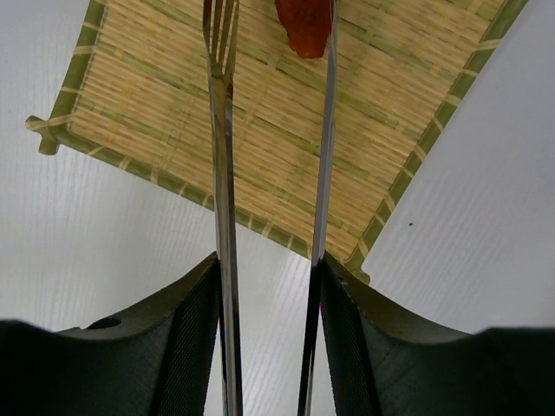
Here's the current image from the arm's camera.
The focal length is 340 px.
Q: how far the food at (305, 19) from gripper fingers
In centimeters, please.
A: 12.5 centimeters.
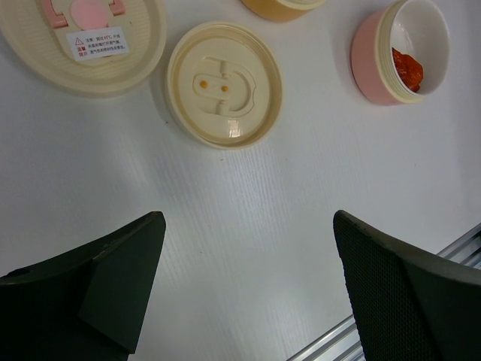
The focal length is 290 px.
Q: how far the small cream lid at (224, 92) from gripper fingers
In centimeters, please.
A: 16.7 centimeters.
